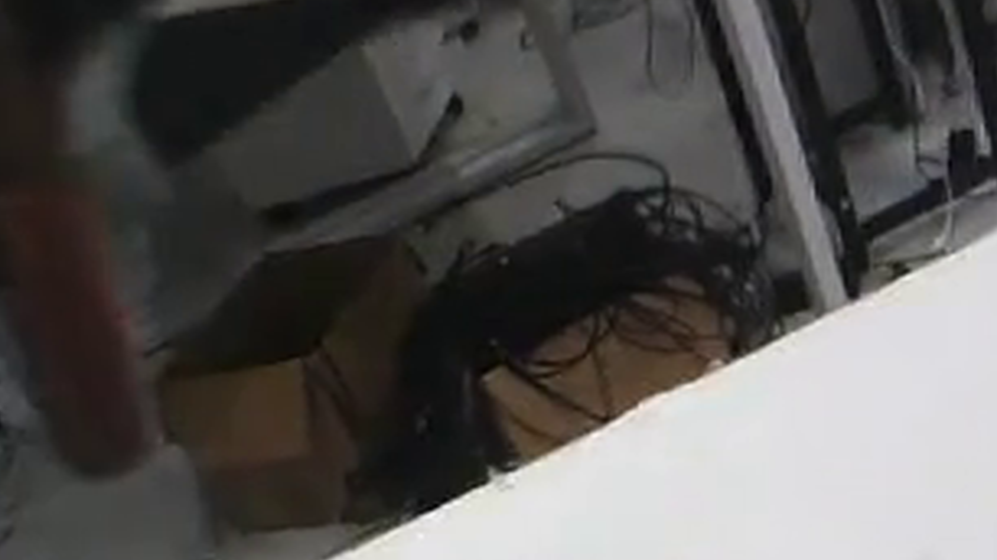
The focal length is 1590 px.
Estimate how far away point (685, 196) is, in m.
2.182
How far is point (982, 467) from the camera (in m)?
0.659
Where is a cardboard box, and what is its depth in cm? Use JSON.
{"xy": [275, 392], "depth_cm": 199.5}
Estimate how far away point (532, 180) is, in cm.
282.3
